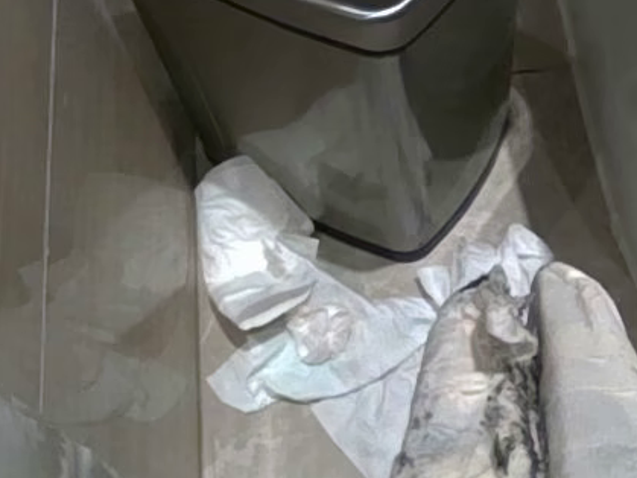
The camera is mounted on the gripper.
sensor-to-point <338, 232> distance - 81 cm.
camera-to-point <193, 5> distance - 61 cm.
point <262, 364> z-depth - 78 cm.
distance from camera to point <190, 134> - 83 cm.
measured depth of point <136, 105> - 70 cm.
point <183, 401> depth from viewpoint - 73 cm.
